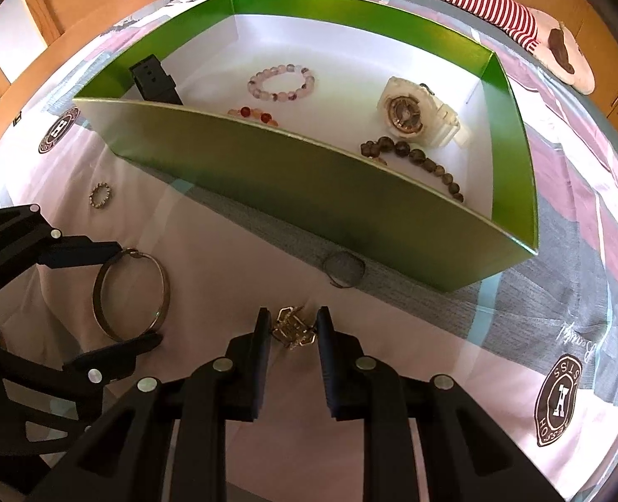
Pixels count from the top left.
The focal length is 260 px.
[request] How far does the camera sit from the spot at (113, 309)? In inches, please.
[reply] 4.8
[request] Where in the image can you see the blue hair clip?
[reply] no blue hair clip visible
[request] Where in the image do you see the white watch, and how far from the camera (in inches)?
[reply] (404, 112), 5.9 in
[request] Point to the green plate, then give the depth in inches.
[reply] not in view
